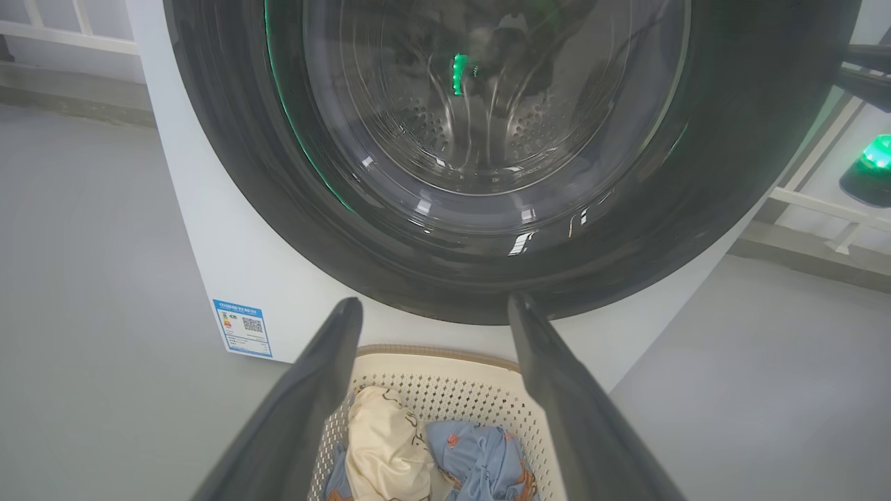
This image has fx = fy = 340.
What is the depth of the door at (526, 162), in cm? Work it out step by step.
Actual span ≈ 46.5 cm
Edge pixels: (222, 162), (785, 162)
Span in the image = 785 − 222 = 563 px
Distance = focal length × actual span / span in the image = 340 × 46.5 / 563 = 28.1 cm
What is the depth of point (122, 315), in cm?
55.8
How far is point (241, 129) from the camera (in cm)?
28.7
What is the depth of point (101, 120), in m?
1.100
